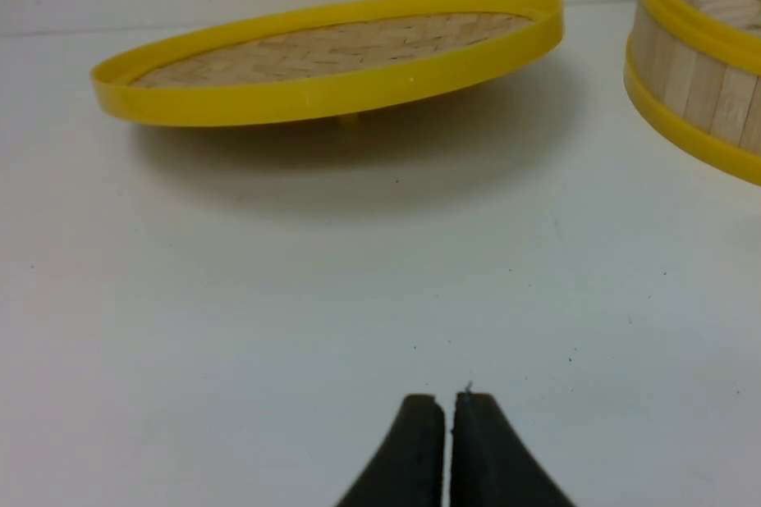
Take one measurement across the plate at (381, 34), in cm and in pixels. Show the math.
Real span ≈ 23.2 cm
Opposite edges: (96, 94), (562, 28)
Span in pixels = √((562 - 96)² + (94 - 28)²) = 471 px
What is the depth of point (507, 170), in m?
0.416
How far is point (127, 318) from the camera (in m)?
0.324
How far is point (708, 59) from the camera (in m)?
0.383
